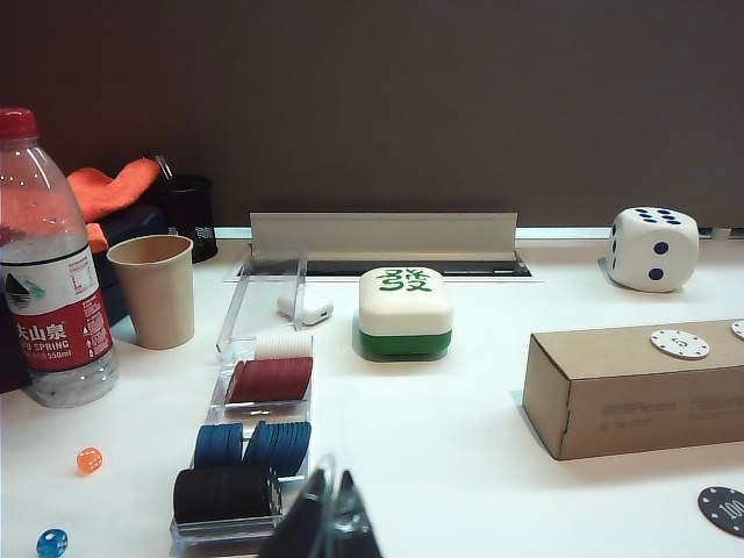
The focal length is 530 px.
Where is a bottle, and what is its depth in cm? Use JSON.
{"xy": [48, 272], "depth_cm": 38.3}
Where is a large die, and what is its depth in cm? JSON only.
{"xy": [652, 250], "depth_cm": 60.4}
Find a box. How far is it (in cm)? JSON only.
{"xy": [606, 394], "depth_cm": 35.7}
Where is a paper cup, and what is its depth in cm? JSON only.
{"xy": [151, 264], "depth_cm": 46.5}
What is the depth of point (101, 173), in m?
0.69
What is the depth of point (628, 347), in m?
0.39
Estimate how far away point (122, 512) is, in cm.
33.4
